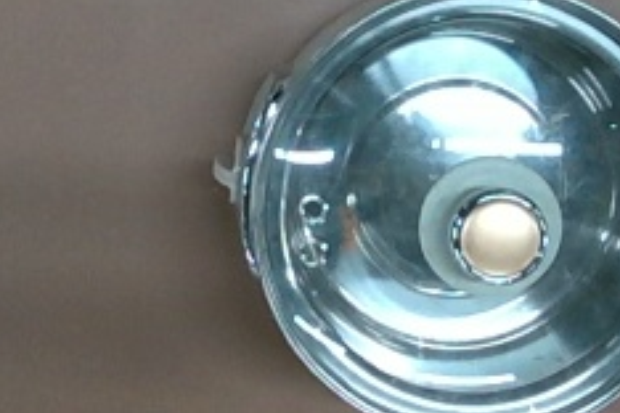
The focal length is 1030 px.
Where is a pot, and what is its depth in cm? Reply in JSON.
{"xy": [478, 234], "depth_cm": 48.6}
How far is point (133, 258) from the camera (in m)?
0.662
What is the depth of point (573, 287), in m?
0.605
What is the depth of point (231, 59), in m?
0.654
